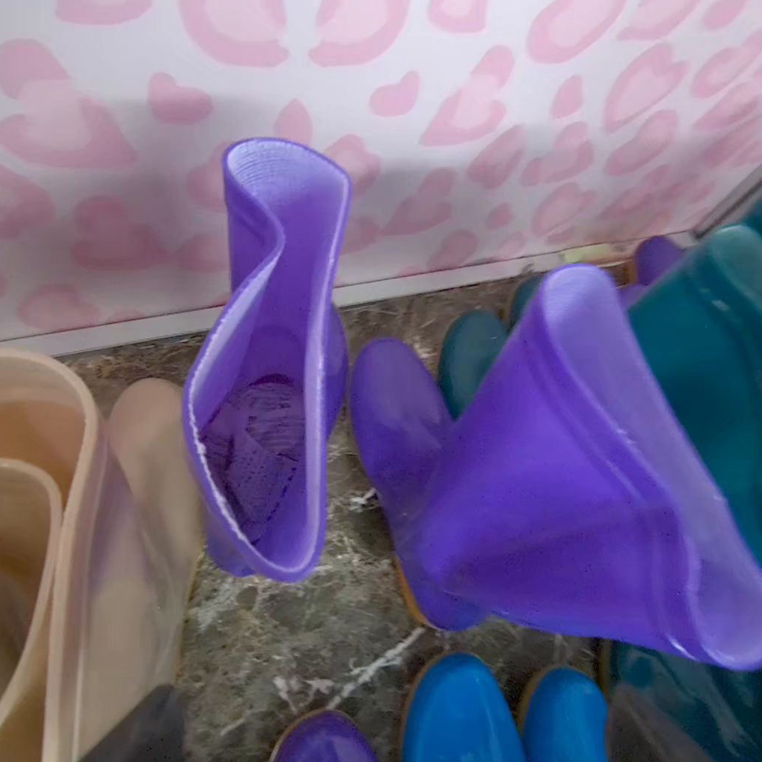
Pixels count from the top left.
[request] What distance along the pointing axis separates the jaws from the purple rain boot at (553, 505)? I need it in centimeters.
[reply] 13.2
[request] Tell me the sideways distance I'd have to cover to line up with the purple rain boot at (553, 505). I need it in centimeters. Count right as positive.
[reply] +7.7
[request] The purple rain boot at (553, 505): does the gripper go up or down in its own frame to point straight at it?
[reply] down
